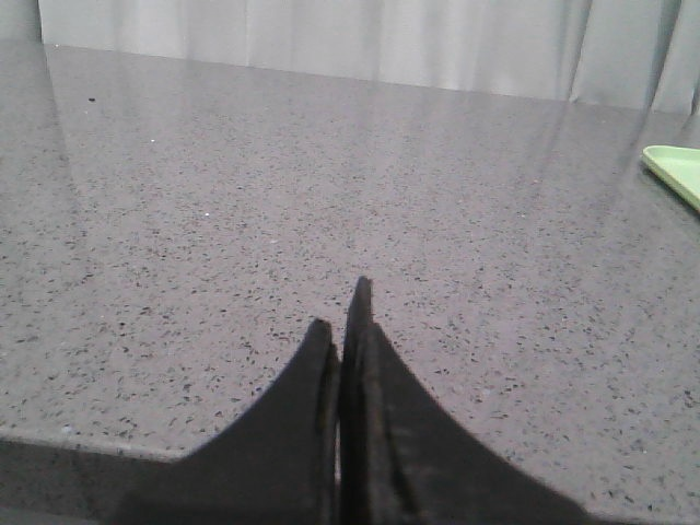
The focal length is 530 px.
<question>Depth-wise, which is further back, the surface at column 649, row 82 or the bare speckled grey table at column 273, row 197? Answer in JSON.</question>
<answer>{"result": "surface at column 649, row 82"}</answer>
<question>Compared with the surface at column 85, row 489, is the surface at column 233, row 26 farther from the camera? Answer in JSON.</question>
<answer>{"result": true}</answer>
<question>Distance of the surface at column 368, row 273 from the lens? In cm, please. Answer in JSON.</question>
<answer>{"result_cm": 28.5}</answer>
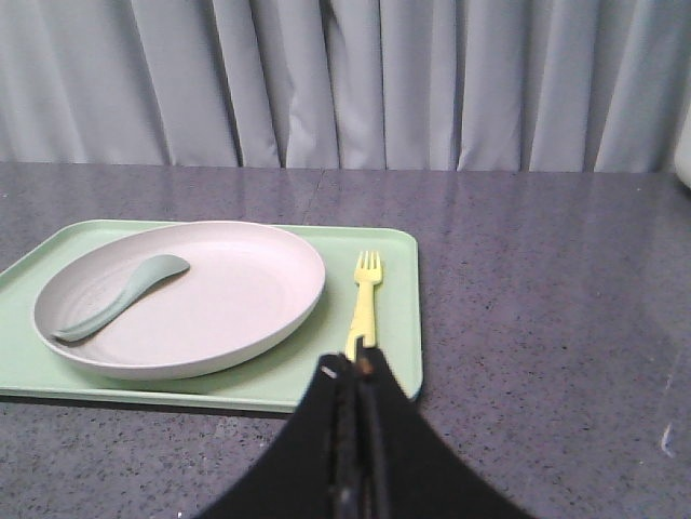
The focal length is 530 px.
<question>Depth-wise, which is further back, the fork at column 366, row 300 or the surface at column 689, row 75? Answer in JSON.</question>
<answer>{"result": "surface at column 689, row 75"}</answer>
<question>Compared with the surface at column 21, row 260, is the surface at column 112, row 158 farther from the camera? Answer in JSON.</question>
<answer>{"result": true}</answer>
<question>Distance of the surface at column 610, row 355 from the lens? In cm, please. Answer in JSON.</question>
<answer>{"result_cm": 39.0}</answer>
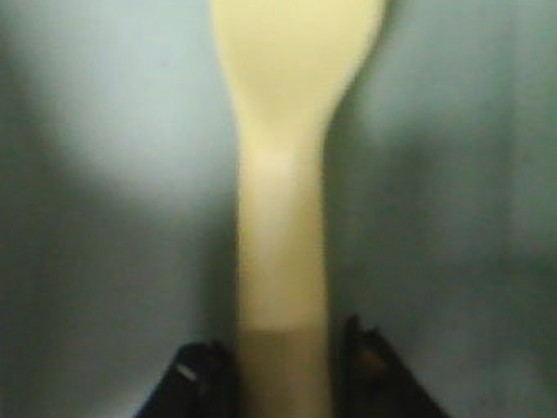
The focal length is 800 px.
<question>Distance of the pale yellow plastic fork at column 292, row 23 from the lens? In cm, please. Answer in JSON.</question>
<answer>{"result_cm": 10.4}</answer>
